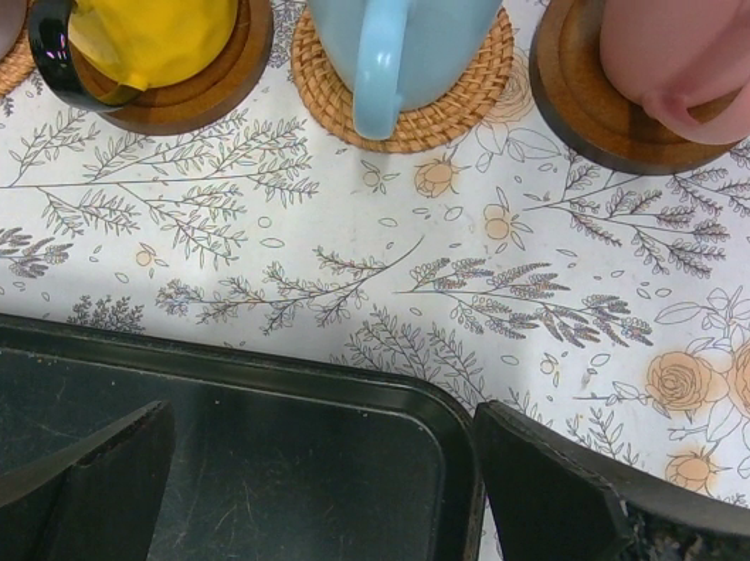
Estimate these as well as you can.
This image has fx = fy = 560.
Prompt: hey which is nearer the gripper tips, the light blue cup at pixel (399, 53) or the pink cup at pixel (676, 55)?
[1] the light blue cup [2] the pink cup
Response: 1

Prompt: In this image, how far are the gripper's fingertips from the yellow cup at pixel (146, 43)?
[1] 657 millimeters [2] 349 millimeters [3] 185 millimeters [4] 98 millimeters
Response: 3

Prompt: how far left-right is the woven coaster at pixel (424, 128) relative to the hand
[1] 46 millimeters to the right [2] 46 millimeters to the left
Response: 1

